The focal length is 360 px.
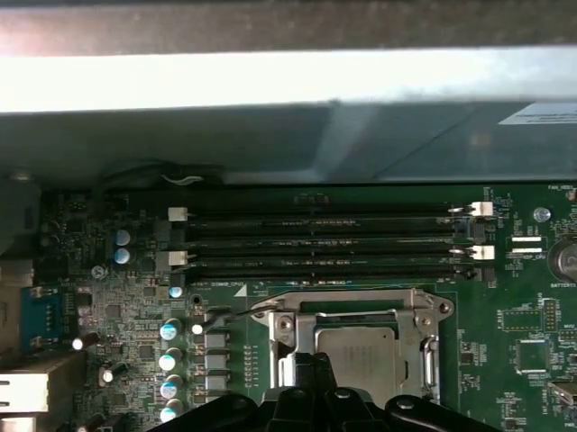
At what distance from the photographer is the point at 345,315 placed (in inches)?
6.92

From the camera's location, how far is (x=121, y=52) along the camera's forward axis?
3.4 cm

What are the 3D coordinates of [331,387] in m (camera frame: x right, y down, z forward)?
(0.014, 0.056, 0.118)

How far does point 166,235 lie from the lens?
6.97 inches

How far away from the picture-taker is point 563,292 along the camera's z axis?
7.16 inches

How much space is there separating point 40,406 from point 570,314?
0.842ft

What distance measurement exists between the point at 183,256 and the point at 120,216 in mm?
48

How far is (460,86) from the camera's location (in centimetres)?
3.5

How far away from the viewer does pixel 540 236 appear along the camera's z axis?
0.183 meters

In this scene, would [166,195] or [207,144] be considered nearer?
[207,144]

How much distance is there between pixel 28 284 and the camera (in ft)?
0.517

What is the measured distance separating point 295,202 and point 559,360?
0.519 feet

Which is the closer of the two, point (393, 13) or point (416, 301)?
point (393, 13)

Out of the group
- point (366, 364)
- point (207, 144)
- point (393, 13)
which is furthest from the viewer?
point (366, 364)

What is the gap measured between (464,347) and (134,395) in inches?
6.73

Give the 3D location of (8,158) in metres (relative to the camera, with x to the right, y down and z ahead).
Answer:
(-0.092, -0.020, 0.115)

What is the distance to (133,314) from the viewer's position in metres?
0.182
